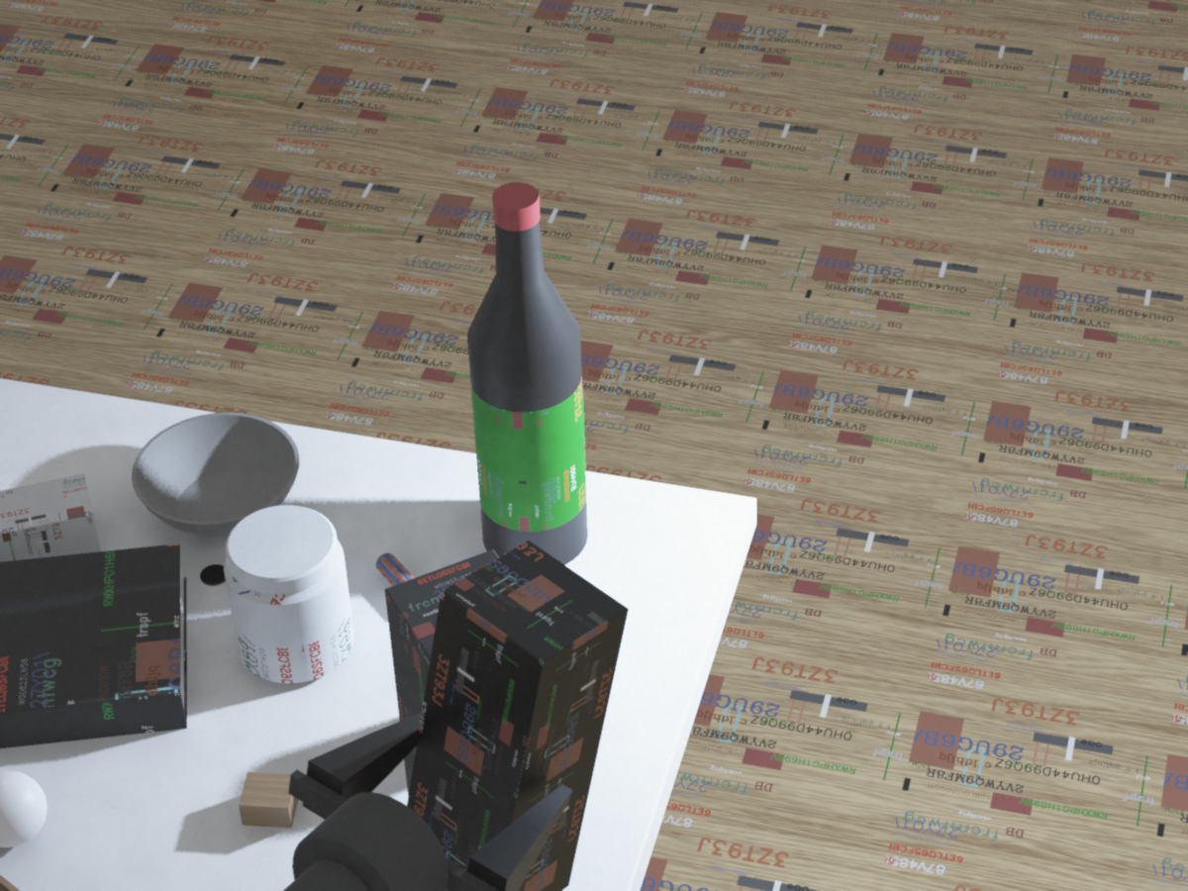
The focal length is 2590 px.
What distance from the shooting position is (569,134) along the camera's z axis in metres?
3.423

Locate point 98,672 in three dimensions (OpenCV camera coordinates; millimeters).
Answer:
(-330, 151, 1724)

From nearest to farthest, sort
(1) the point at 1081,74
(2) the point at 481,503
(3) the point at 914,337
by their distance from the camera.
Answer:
(2) the point at 481,503, (3) the point at 914,337, (1) the point at 1081,74

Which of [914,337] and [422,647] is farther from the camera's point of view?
[914,337]

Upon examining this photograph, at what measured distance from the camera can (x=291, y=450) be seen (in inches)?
74.17

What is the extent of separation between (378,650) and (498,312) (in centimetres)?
25.6

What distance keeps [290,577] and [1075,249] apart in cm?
174.1

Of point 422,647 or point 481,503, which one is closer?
point 422,647

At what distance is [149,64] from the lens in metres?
3.576

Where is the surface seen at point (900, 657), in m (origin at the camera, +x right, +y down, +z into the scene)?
(0.319, 0.221, 2.694)

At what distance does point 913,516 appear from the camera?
9.364 ft

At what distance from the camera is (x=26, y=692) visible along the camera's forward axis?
171.3 cm

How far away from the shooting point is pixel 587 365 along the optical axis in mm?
3064

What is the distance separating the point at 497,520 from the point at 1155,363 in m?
1.434

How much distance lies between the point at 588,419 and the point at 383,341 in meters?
0.289

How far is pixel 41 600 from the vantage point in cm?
177.7

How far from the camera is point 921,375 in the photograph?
303.3 centimetres
